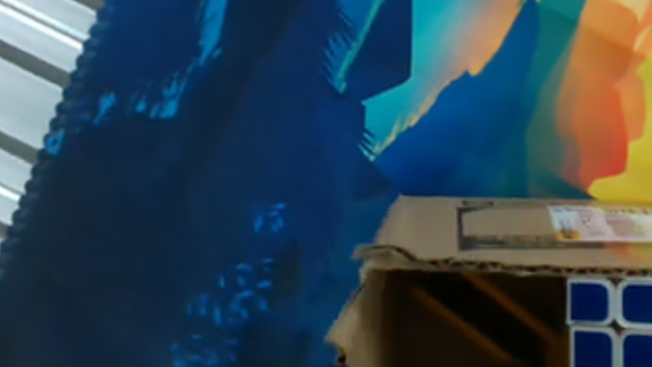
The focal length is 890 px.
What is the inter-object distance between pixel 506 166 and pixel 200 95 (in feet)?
0.486

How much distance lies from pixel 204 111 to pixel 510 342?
17.8cm

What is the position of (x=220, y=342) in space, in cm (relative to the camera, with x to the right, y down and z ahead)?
(-5.0, 7.7, 44.3)

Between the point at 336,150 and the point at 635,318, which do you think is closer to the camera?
the point at 635,318

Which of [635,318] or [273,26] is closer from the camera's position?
[635,318]

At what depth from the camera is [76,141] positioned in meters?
0.439

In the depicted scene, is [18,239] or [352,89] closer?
[352,89]

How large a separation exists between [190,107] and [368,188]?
92 mm

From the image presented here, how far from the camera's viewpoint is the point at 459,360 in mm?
402

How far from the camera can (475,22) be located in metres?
0.406

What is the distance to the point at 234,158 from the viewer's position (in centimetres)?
43.0

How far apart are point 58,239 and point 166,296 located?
0.192 feet

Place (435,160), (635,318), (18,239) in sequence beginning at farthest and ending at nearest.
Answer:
(18,239)
(435,160)
(635,318)

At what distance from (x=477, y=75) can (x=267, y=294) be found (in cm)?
14.5

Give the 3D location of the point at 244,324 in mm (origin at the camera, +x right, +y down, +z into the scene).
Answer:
(-39, 68, 440)

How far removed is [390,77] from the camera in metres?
0.415

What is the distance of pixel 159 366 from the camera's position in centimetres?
44.8

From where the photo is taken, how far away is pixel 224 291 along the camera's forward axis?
1.441ft

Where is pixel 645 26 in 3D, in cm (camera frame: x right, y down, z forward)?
(14.6, -7.2, 39.5)

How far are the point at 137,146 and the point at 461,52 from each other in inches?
6.29

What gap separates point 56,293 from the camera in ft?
1.478

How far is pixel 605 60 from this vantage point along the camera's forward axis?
400 millimetres

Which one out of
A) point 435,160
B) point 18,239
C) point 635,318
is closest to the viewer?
point 635,318
